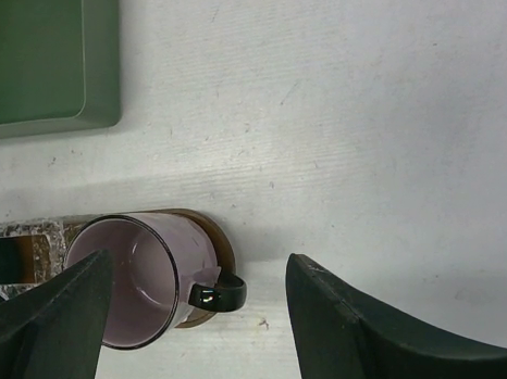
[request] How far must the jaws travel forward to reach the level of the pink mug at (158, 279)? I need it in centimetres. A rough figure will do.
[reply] 11 centimetres.
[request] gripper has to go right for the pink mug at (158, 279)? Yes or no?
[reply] No.
